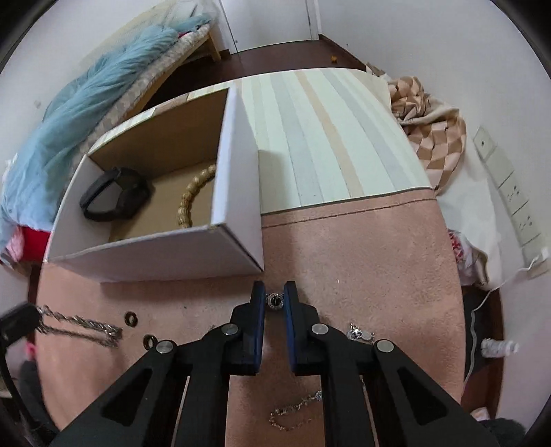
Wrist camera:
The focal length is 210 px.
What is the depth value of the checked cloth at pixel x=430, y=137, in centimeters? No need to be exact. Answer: From the lens, the checked cloth at pixel x=430, y=137 is about 43 centimeters away.
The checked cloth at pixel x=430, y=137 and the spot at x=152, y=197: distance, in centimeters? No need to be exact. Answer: The checked cloth at pixel x=430, y=137 and the spot at x=152, y=197 sit about 66 centimeters from each other.
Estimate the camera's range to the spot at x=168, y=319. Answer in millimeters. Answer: The spot at x=168, y=319 lies at roughly 135 millimeters from the camera.
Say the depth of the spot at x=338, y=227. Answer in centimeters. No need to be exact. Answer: From where the picture was taken, the spot at x=338, y=227 is about 14 centimeters away.
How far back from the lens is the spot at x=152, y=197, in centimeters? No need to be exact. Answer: The spot at x=152, y=197 lies at roughly 19 centimeters from the camera.
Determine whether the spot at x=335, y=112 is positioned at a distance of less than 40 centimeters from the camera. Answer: yes
